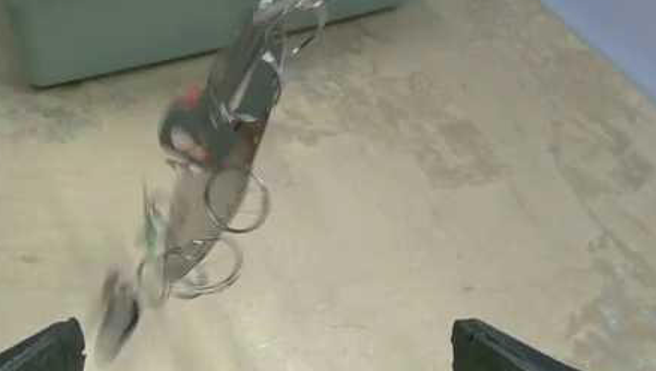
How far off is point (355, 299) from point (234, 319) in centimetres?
8.6

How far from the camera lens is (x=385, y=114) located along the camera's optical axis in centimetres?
59.0

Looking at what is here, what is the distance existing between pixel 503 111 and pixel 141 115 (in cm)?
33.5

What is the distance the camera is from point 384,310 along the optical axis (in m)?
0.45

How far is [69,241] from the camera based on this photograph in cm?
43.2

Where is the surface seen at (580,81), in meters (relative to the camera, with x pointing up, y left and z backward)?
(0.107, -0.258, -0.692)

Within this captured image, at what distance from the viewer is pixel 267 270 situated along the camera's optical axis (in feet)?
1.48

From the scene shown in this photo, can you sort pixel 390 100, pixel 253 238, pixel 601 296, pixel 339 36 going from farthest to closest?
pixel 339 36, pixel 390 100, pixel 601 296, pixel 253 238

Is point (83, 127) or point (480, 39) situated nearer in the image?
point (83, 127)

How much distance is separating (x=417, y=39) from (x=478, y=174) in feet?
0.61

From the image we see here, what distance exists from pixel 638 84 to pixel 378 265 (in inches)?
15.96

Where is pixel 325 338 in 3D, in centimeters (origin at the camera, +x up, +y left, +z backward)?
(-10.1, 0.2, -42.6)

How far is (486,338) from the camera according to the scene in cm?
12.6

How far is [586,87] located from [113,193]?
0.48 meters

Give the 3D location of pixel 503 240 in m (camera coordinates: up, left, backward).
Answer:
(-0.043, -0.136, -0.518)

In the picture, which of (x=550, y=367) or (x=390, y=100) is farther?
(x=390, y=100)

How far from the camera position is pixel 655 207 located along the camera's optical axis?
58.4cm

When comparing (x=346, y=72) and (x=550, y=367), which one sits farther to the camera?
(x=346, y=72)

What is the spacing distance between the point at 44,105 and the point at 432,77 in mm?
356

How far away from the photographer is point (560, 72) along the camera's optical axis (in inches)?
27.28

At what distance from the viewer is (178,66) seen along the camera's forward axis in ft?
1.88

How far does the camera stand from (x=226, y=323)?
0.42 meters

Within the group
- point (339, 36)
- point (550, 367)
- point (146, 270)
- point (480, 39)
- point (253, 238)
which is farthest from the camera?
point (480, 39)
